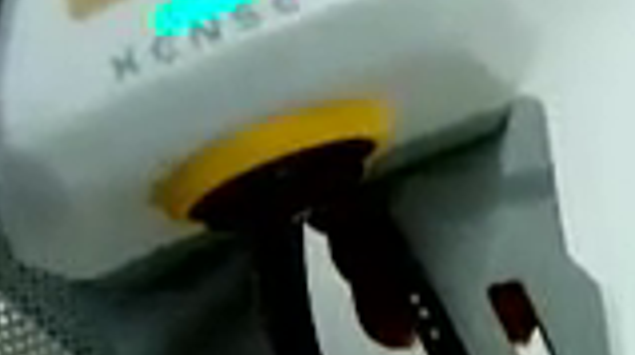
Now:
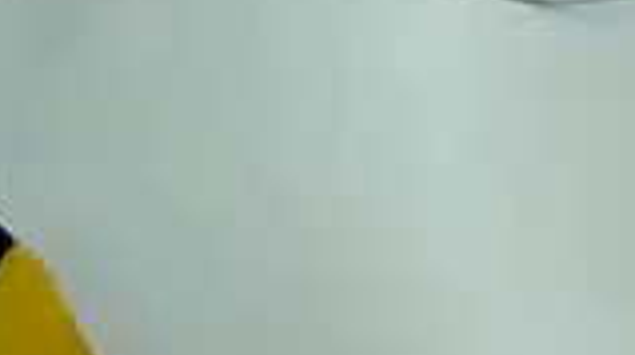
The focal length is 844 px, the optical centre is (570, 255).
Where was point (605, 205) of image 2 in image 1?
out of view
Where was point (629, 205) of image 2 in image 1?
out of view
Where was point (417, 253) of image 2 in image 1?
out of view
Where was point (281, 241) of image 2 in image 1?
out of view
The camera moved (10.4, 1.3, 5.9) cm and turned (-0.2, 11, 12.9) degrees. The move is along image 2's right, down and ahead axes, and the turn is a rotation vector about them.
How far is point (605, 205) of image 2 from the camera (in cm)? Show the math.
Match in image 1: out of view, so can't triangulate
Depth ≈ 26.9 cm
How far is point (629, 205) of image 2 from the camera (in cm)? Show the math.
Match in image 1: out of view, so can't triangulate
Depth ≈ 27.0 cm
